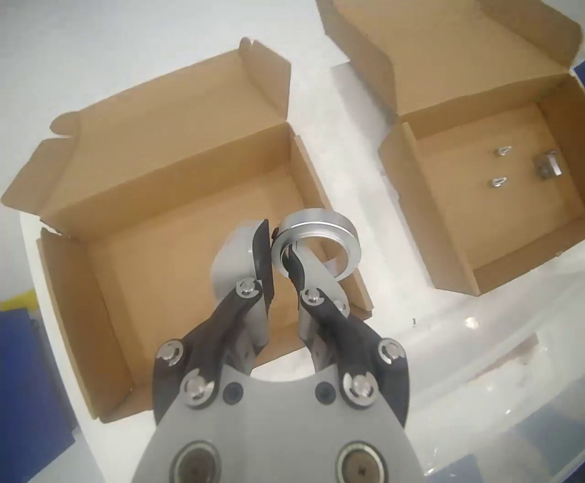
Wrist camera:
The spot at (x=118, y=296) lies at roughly 291 mm from the camera.
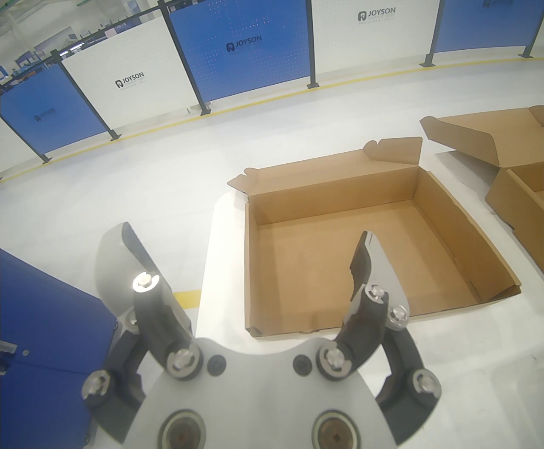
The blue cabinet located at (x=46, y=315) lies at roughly 787 mm from the camera.
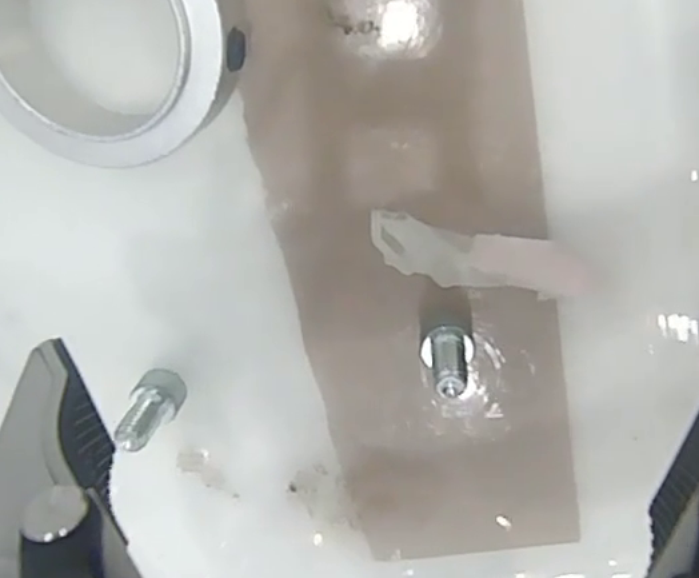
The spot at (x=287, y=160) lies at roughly 135 mm from the camera.
